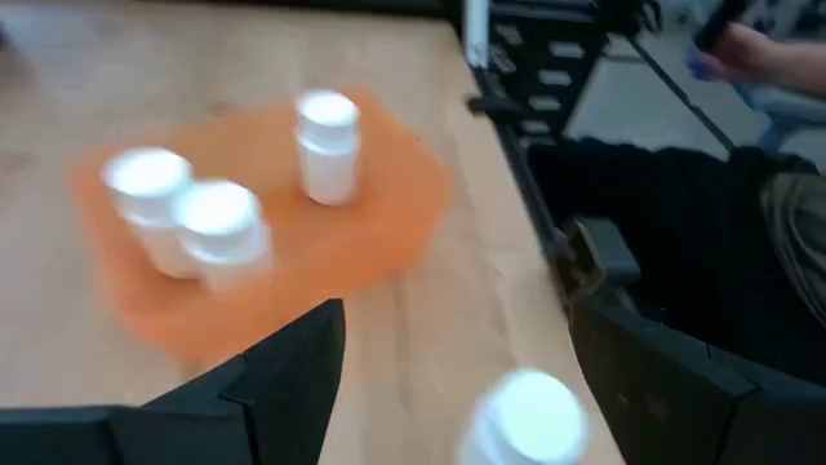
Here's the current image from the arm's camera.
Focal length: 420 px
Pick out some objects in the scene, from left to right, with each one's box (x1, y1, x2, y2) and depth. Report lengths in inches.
1. orange tray: [68, 92, 452, 364]; 8.3 in
2. white plastic bottle: [102, 147, 196, 278]; 8.2 in
3. white plastic bottle: [174, 180, 272, 292]; 7.8 in
4. white plastic bottle: [296, 90, 360, 205]; 10.2 in
5. white plastic bottle: [456, 369, 587, 465]; 6.2 in

